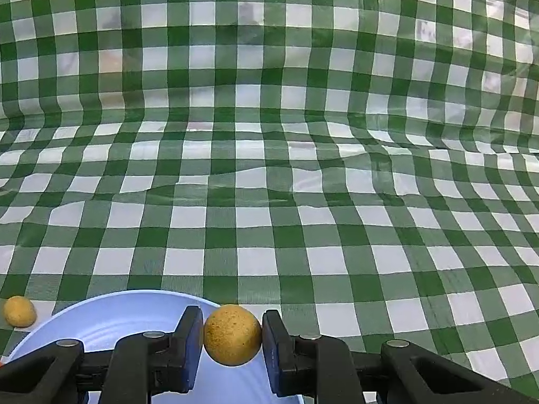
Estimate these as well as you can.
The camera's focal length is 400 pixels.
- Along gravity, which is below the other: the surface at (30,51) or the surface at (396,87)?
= surface at (396,87)
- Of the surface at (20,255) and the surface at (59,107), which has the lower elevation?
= surface at (20,255)
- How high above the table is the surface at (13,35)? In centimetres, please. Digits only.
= 13.7
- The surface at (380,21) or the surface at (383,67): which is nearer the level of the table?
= surface at (383,67)
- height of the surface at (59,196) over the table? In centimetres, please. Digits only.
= 0.0
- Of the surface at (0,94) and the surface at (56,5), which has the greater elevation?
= surface at (56,5)
